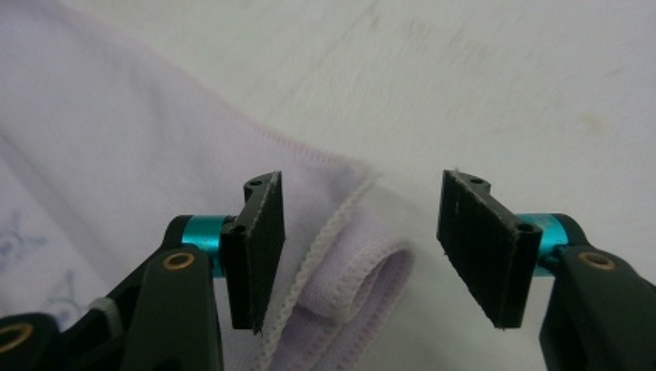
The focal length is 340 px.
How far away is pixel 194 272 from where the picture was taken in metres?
0.064

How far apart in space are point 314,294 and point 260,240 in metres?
0.028

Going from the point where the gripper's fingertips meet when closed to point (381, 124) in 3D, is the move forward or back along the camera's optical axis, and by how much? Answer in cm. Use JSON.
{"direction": "forward", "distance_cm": 4.3}

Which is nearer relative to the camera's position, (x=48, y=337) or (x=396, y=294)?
(x=48, y=337)

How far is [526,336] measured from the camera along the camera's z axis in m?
0.107

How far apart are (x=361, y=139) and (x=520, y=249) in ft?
0.314

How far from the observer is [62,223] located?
6.23 inches

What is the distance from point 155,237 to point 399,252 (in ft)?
0.331

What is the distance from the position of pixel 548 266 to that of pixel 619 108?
0.369 feet

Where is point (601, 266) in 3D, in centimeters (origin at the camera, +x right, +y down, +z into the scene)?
(5.3, 1.6, 6.4)

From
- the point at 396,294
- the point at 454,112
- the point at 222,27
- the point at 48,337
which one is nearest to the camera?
the point at 48,337

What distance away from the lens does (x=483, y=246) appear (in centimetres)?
7.7

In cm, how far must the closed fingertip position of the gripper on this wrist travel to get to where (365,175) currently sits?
3.2

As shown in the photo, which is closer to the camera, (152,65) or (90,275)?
(90,275)

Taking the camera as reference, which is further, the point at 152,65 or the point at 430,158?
the point at 152,65

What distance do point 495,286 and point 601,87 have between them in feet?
0.424

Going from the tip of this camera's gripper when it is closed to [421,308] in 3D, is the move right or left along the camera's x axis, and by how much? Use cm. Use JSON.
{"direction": "right", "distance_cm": 2.4}

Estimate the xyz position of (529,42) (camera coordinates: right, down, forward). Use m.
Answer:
(0.100, -0.070, 0.164)

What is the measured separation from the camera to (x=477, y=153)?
140 mm

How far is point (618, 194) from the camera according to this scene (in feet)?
0.405

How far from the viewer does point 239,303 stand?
7.0 cm

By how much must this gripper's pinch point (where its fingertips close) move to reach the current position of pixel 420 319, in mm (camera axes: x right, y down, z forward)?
(23, 39, 2)

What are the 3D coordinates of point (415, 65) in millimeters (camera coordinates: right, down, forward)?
(44, -60, 169)

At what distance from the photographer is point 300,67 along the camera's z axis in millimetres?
182

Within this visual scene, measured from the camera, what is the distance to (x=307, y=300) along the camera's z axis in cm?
9.6

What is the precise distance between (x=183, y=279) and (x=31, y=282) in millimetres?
134

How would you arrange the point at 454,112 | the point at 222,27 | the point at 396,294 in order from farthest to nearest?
the point at 222,27 → the point at 454,112 → the point at 396,294
